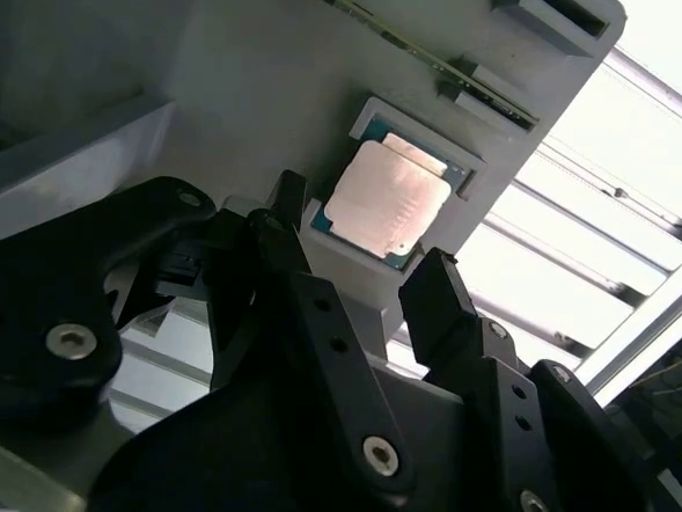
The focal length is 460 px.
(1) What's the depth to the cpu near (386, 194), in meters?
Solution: 0.190 m
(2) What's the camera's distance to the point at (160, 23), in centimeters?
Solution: 17.2 cm
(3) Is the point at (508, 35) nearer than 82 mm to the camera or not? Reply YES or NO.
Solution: NO
